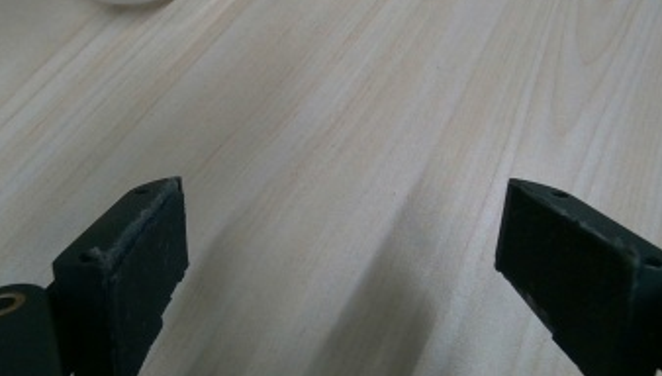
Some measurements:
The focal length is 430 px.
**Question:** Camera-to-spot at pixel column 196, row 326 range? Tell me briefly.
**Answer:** I'd say 4.3 in.

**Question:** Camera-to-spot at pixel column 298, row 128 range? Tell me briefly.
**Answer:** I'd say 5.4 in.

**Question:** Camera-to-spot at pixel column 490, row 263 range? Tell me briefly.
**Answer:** I'd say 5.2 in.

